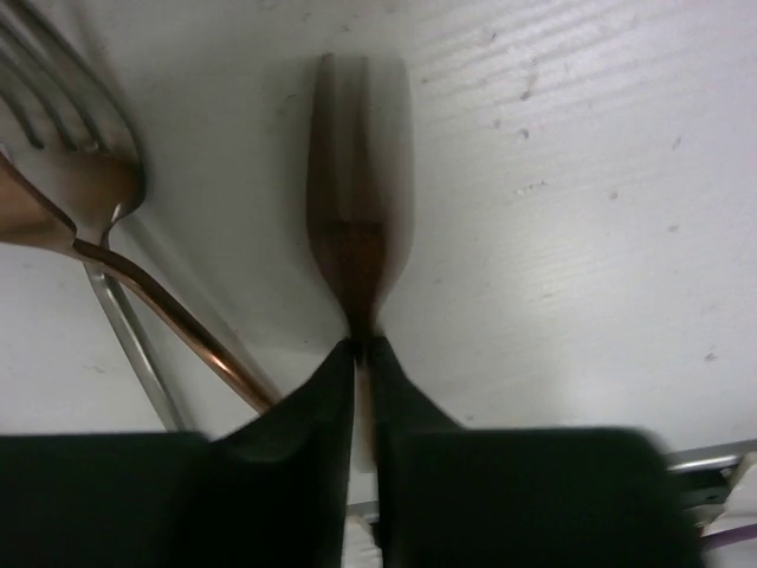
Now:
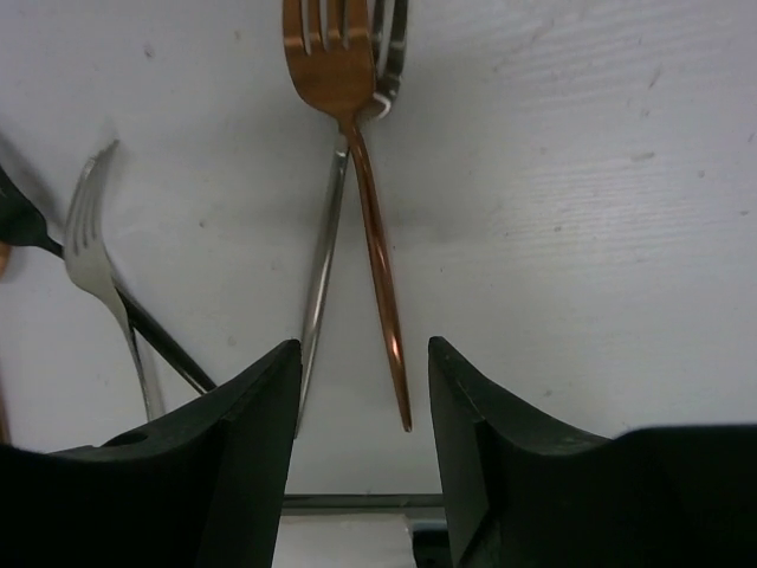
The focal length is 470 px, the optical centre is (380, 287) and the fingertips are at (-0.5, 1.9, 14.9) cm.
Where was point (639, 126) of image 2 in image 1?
[518, 147]
